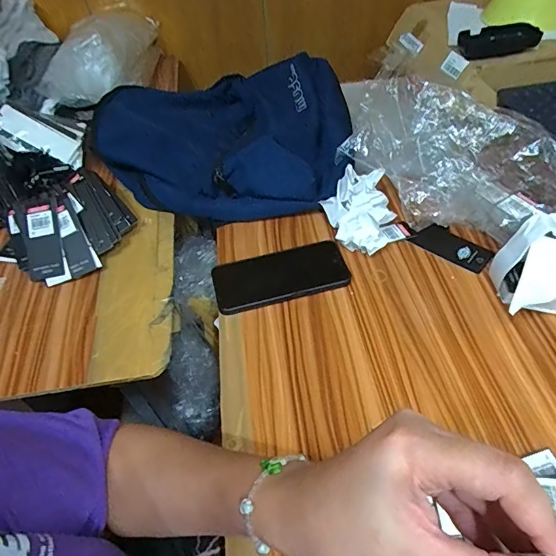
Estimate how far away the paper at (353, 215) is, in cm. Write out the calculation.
Edges: (351, 164), (351, 251)
Real size across the line of sight ≈ 12.2 cm
Size in the image = 251 − 164 = 87 px
Focal length ≈ 430 px
Distance from the camera = focal length × real size / size in the image = 430 × 12.2 / 87 = 60.3 cm
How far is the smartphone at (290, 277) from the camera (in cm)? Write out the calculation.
Edges: (215, 292), (344, 260)
Real size across the line of sight ≈ 17.3 cm
Size in the image = √((344 − 215)² + (292 − 260)²) = 133 px
Distance from the camera = focal length × real size / size in the image = 430 × 17.3 / 133 = 55.9 cm
